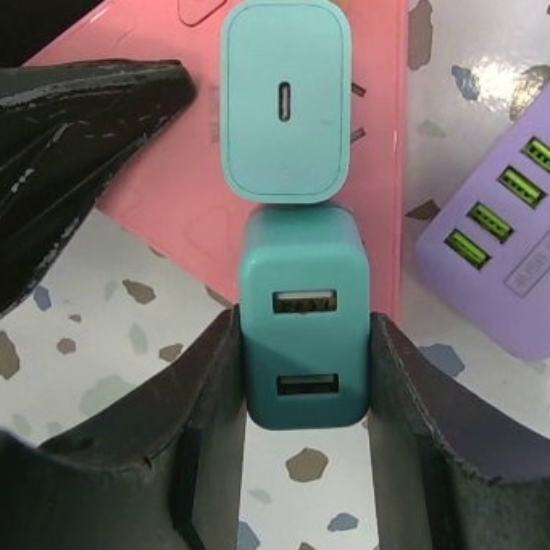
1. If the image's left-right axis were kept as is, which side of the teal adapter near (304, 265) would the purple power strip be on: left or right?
Right.
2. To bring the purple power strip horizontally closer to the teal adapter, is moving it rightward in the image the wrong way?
Yes.
